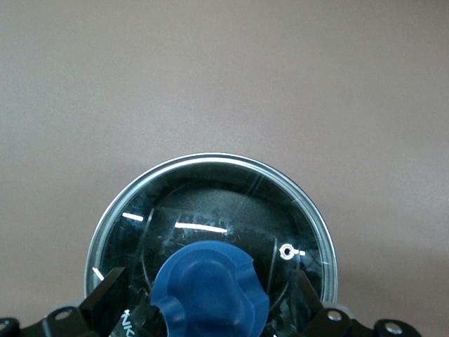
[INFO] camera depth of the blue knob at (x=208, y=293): 14 cm
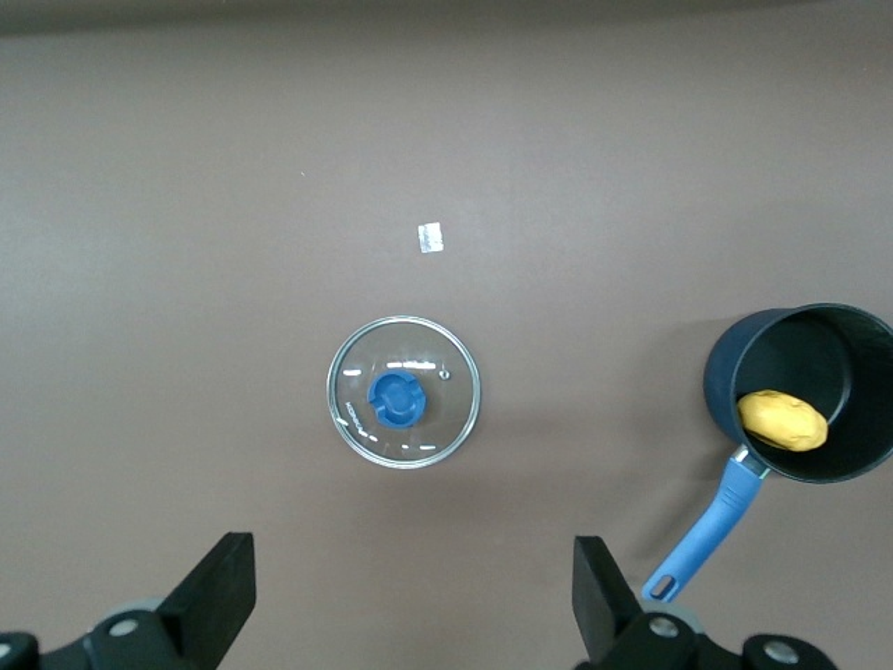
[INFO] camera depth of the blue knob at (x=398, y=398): 56 cm
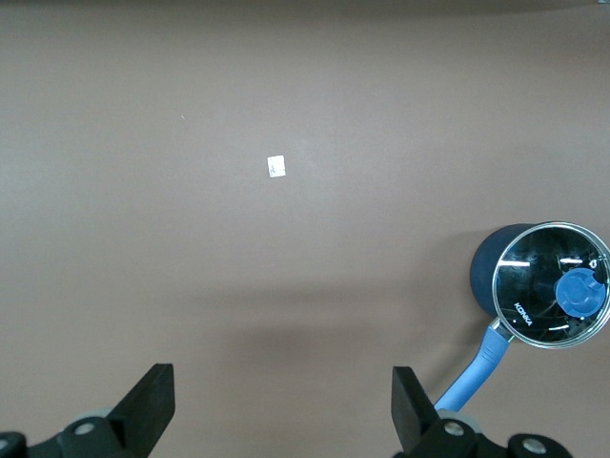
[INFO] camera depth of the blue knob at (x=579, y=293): 45 cm
